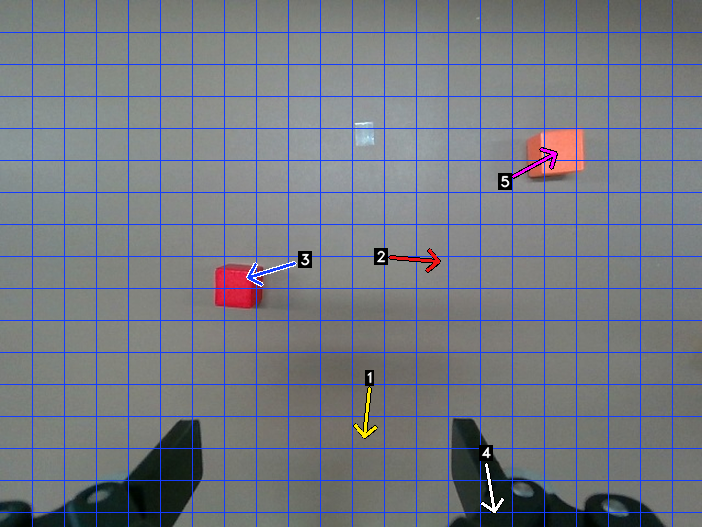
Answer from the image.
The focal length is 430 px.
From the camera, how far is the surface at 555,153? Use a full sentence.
From the viewpoint of this photo, the surface at 555,153 is 50.1 centimeters away.

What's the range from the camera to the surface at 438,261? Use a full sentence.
The estimated depth of the surface at 438,261 from the camera is 56.5 centimeters.

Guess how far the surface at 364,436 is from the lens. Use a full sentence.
Measured from the camera, the surface at 364,436 is 60.1 centimeters away.

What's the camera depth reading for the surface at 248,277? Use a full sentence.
The range from the camera to the surface at 248,277 is 53.2 centimeters.

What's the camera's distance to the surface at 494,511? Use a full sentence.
In camera coordinates, the surface at 494,511 has a depth of 9.8 centimeters.

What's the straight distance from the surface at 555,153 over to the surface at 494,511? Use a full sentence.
The straight-line distance between the surface at 555,153 and the surface at 494,511 is 49.1 centimeters.

